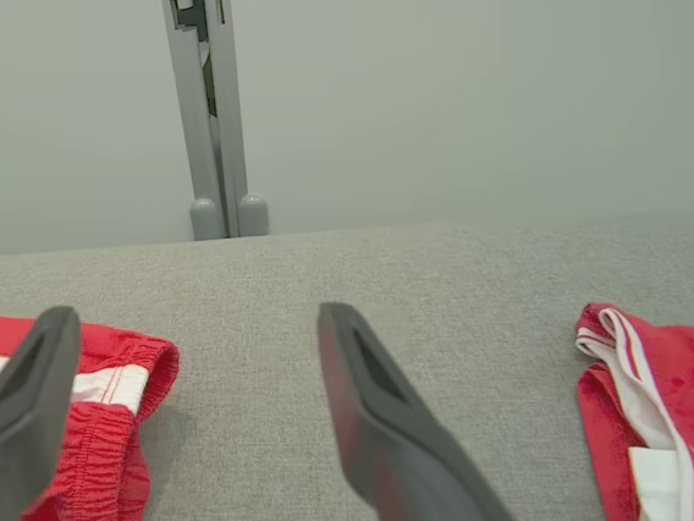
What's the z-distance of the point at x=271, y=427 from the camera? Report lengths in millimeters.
Approximately 300 millimeters.

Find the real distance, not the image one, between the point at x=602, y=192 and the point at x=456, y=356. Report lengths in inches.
23.5 inches or so.

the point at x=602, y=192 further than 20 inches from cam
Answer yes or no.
Yes.

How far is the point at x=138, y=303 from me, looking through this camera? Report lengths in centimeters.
About 39.3 centimeters from the camera.

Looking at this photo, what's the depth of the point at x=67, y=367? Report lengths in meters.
Maybe 0.088 meters.

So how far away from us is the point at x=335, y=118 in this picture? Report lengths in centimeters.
The point at x=335, y=118 sits about 79.2 centimeters away.

